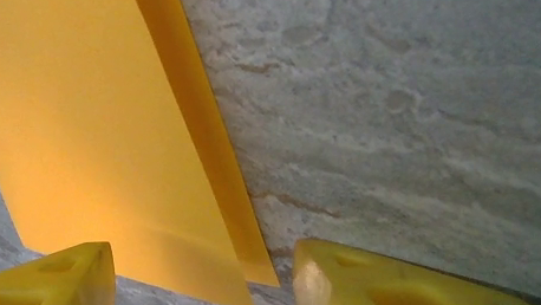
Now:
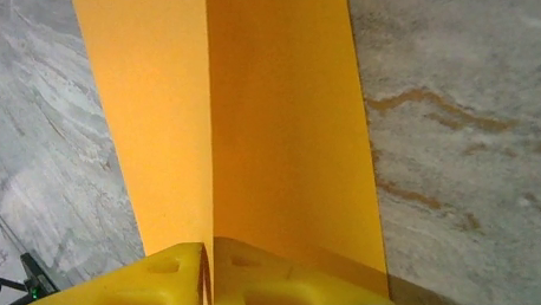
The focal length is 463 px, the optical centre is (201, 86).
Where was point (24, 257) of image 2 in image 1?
out of view
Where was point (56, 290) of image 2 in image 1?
out of view
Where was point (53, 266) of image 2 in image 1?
out of view
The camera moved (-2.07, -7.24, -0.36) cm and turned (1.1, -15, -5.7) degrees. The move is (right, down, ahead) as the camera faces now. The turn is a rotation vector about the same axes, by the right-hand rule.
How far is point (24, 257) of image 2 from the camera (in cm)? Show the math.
In image 1: out of view, so can't triangulate
Depth by eye ≈ 53.9 cm
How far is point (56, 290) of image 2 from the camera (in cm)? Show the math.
In image 1: out of view, so can't triangulate
Depth by eye ≈ 45.5 cm
